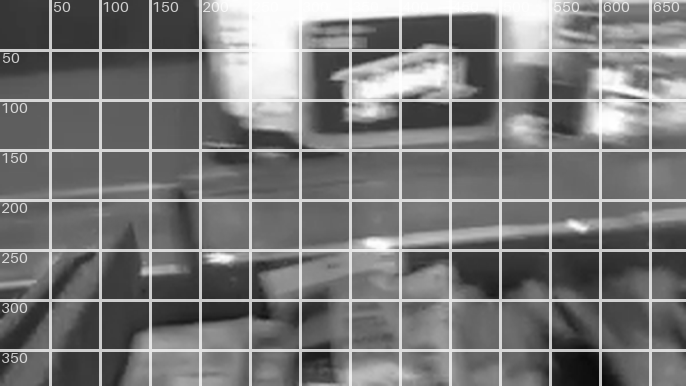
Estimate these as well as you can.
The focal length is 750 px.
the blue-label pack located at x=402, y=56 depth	38.2 cm
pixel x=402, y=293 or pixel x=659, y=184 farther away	pixel x=402, y=293
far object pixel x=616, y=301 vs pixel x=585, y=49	pixel x=616, y=301
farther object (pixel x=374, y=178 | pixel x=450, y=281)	pixel x=450, y=281
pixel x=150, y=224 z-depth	41.5 cm
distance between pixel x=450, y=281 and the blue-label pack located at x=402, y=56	52.4 cm
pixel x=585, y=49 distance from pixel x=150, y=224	26.1 cm
